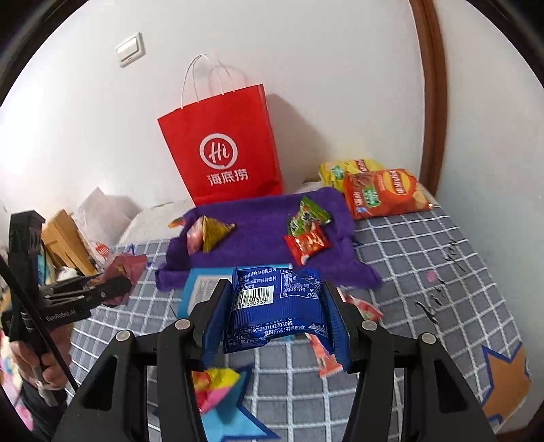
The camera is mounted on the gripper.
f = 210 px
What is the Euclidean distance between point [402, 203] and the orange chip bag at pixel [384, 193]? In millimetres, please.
43 mm
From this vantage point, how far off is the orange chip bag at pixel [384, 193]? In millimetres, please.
379 mm
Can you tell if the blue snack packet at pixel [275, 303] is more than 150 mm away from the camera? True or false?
False
